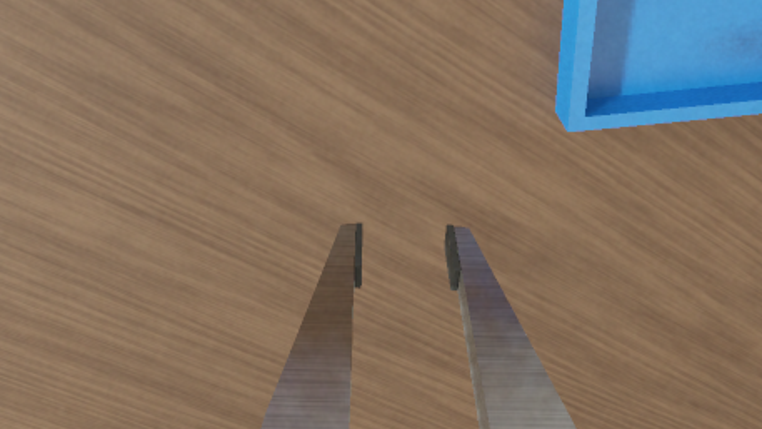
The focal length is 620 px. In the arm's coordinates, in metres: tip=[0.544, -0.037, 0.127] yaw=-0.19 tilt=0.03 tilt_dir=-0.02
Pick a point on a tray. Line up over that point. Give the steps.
Tray: pixel (721, 9)
Where the gripper would land: (384, 63)
Error right in the image ≈ 0.113 m
Error up in the image ≈ 0.024 m
Image right, in the arm's axes = (cos(yaw), sin(yaw)) = (cos(-0.19), sin(-0.19)) = (0.982, -0.189)
Image up, in the arm's axes = (-sin(yaw), cos(yaw)) = (0.189, 0.982)
Move = error right · image right + error up · image up = 0.113 · (0.982, -0.189) + 0.024 · (0.189, 0.982) = (0.116, 0.002) m
Target = tip + move = (0.544, -0.037) + (0.116, 0.002) = (0.660, -0.035) m
Length of the move = √(0.116² + 0.002²) = 0.116 m
Lined up already (within 0.02 m)? 0.116 ≥ 0.02, so no
